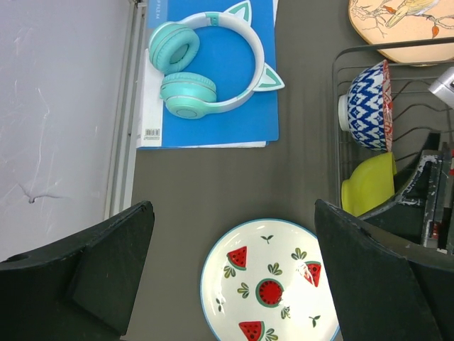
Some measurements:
Query: to reach the red-rimmed patterned bowl at 365,106 do the jaws go right?
Result: Yes
Query: would 300 millimetres of forward travel leave the gripper short of the lime-green bowl at 369,186
Result: No
Query: Looking at the image, is the lime-green bowl at 369,186 situated on the gripper's left or right?
Result: Right
Query: Suppose you drive the end effector forward by 300 millimetres. Would you still come up short of the red-rimmed patterned bowl at 365,106?
Result: No
